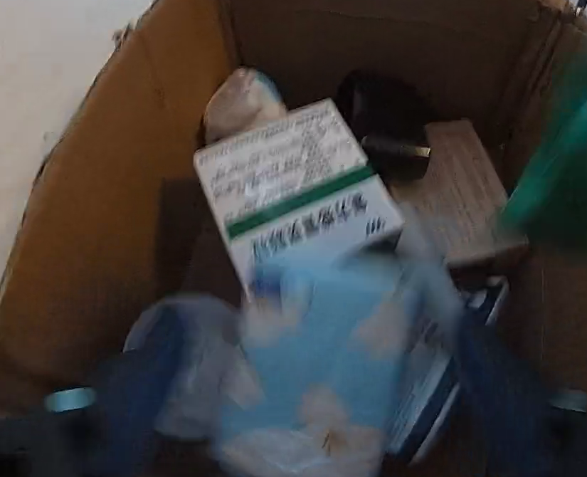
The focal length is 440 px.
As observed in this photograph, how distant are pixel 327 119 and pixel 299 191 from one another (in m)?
0.04

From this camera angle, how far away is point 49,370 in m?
0.15

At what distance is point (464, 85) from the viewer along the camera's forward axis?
24.9 cm

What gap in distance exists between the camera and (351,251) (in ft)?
0.61

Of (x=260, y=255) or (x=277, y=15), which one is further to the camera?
(x=277, y=15)

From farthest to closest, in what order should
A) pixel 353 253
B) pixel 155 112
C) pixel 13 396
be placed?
pixel 155 112 → pixel 353 253 → pixel 13 396

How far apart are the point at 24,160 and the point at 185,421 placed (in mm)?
274

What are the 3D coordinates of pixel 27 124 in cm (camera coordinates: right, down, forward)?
(-24.0, -9.5, 32.9)

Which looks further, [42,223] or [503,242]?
[503,242]

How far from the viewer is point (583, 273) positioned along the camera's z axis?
166 millimetres

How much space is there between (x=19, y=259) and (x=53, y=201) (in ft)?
0.09

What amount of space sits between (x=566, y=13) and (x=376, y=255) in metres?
0.17

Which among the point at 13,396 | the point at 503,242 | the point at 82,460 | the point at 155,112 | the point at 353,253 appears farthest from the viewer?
the point at 503,242

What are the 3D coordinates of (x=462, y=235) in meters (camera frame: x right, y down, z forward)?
(0.095, -0.001, 0.233)

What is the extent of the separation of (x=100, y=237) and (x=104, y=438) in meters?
0.12

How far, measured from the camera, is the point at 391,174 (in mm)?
250

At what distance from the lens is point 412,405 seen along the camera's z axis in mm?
184

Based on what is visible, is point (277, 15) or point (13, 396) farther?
point (277, 15)

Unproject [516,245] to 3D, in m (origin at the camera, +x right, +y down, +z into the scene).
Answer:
(0.126, 0.006, 0.226)

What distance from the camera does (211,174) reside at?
7.86 inches

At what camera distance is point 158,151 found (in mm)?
219

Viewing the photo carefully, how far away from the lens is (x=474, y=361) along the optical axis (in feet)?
0.32

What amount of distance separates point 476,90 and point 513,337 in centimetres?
15.4
